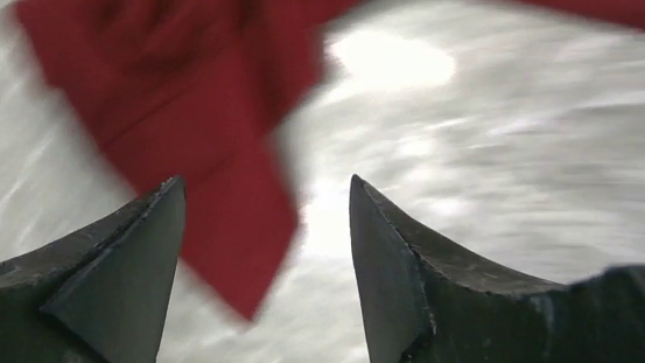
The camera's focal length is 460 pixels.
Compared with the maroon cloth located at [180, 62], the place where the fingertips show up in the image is lower.
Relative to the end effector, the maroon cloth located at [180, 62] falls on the left.
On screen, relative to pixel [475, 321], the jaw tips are higher.
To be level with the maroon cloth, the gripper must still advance 18.3cm.
